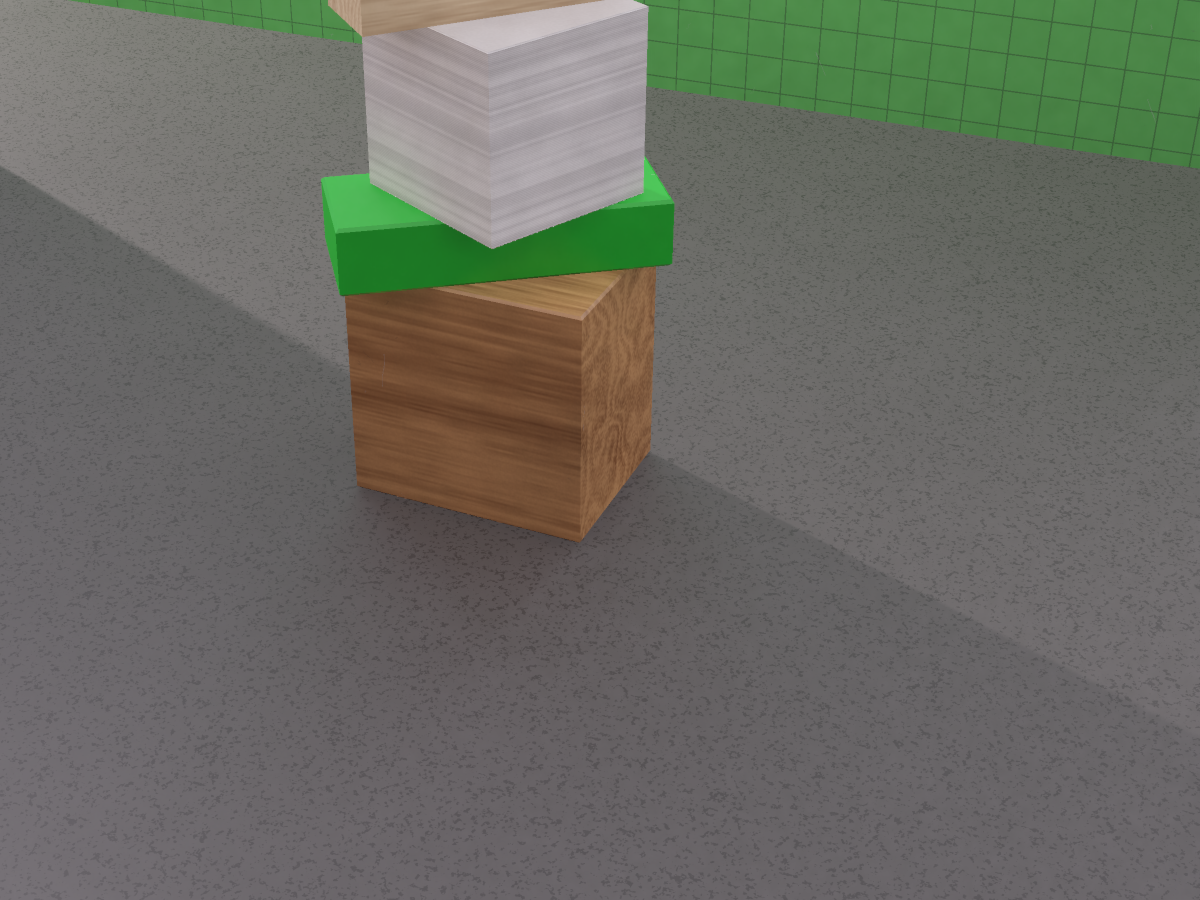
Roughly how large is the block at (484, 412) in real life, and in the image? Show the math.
Physical span ~ 10.2 cm
Edge pixels: (353, 421), (651, 402)
Span in the image = sqrt((651 - 353)**2 + (421 - 402)**2) = 299 px
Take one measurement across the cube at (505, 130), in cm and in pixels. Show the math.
Physical span ~ 8.8 cm
Edge pixels: (368, 151), (645, 109)
Span in the image = sqrt((645 - 368)**2 + (151 - 109)**2) = 280 px
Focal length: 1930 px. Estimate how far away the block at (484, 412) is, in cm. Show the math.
Distance = focal length * physical span / span in the image = 1930 * 10.2 / 299 = 65.8 cm
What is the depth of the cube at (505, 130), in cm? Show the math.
Distance = focal length * physical span / span in the image = 1930 * 8.8 / 280 = 60.7 cm
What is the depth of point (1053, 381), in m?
0.727
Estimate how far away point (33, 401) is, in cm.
70.5
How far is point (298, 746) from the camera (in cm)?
54.7
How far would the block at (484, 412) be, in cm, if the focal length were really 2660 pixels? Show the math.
Distance = focal length * physical span / span in the image = 2660 * 10.2 / 299 = 90.7 cm
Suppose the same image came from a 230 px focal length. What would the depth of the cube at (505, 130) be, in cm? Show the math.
Distance = focal length * physical span / span in the image = 230 * 8.8 / 280 = 7.2 cm
